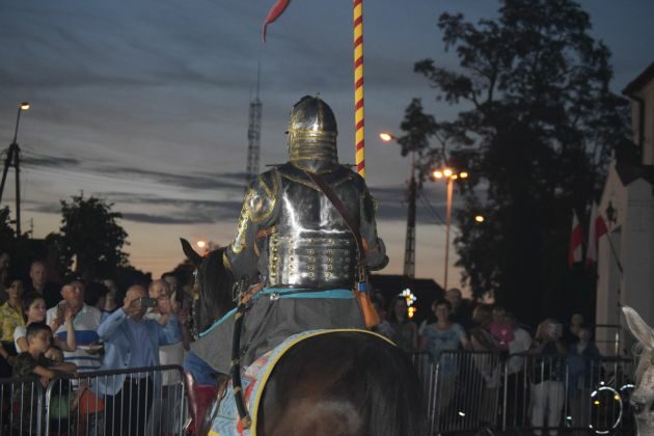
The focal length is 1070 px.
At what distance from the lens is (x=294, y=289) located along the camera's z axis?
6406 millimetres

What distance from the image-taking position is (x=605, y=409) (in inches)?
612

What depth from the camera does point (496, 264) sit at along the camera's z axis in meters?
45.3

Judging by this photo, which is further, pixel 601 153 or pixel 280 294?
pixel 601 153

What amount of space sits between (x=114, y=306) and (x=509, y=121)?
3309 cm

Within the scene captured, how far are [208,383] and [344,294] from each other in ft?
8.71

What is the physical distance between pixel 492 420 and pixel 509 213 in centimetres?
2826

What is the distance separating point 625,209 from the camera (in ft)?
91.4

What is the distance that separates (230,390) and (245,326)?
0.44 metres

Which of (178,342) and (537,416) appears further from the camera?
(537,416)

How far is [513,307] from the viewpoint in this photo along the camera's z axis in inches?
1620

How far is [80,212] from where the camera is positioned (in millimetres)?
33719

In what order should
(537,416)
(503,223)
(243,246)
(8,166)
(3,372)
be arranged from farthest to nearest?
(503,223)
(8,166)
(537,416)
(3,372)
(243,246)

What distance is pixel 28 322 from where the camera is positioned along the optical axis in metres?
11.3

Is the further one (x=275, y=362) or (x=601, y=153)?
(x=601, y=153)

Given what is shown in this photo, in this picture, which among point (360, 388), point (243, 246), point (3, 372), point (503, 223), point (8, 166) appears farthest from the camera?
point (503, 223)

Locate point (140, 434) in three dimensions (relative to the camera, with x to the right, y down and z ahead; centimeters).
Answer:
(-174, 203, 1003)

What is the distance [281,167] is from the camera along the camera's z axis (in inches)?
260

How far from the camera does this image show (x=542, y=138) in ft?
146

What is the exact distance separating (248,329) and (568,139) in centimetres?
3978

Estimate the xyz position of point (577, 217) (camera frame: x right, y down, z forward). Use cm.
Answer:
(667, -1, 2850)

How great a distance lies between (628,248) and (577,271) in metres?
13.4

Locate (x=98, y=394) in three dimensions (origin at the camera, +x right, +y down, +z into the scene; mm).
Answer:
(-2017, 1559, 9438)
